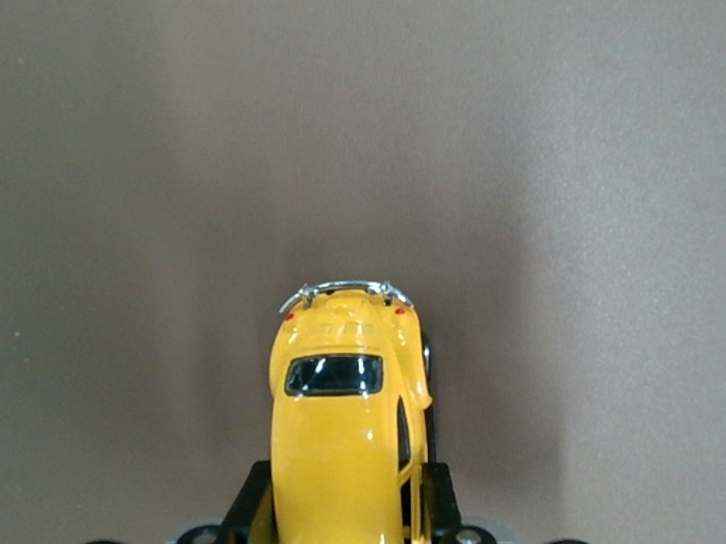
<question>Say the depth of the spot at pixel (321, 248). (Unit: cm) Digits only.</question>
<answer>17.0</answer>
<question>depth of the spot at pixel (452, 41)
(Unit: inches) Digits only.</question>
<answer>6.3</answer>
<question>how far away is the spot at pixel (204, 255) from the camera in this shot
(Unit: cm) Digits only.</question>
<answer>17.8</answer>
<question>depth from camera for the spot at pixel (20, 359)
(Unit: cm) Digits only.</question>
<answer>19.5</answer>
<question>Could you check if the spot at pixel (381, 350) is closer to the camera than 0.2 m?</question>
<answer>yes</answer>
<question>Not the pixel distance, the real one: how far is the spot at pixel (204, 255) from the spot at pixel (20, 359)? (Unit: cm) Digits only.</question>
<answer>8.1</answer>
